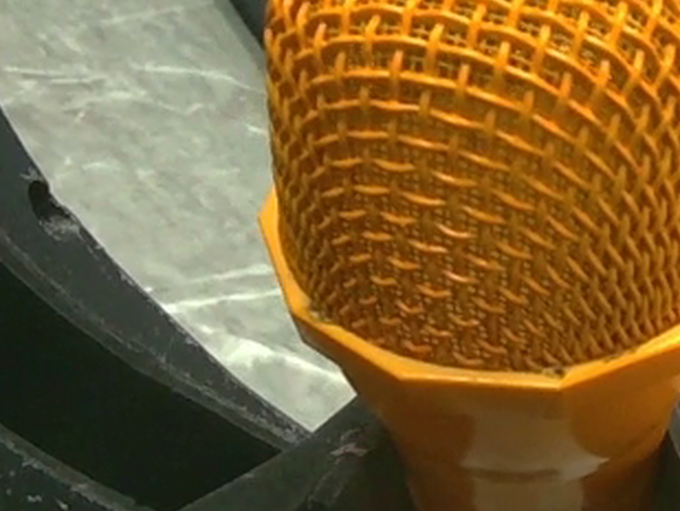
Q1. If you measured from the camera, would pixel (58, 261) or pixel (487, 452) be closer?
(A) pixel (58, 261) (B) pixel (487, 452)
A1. B

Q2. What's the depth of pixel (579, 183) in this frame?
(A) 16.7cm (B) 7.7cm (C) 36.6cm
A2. B

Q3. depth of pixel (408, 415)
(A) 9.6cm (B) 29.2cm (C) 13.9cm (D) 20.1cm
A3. A

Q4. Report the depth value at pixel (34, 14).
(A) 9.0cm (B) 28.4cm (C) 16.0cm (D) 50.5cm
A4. D

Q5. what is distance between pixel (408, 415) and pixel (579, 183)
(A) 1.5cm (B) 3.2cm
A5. B

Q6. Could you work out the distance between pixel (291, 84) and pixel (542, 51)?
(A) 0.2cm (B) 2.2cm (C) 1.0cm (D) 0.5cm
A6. B

